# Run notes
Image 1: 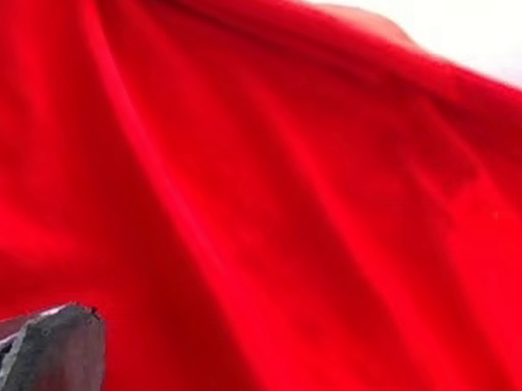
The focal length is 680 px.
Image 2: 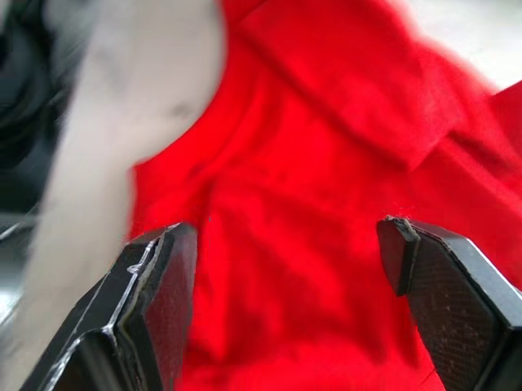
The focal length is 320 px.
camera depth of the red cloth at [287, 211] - 6 in
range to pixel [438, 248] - 3 in
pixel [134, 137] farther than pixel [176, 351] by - 3 in
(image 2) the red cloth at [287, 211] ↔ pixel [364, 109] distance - 3 in
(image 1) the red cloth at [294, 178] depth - 8 in
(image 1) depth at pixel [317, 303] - 7 in
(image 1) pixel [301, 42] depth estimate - 9 in
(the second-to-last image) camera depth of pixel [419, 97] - 9 in
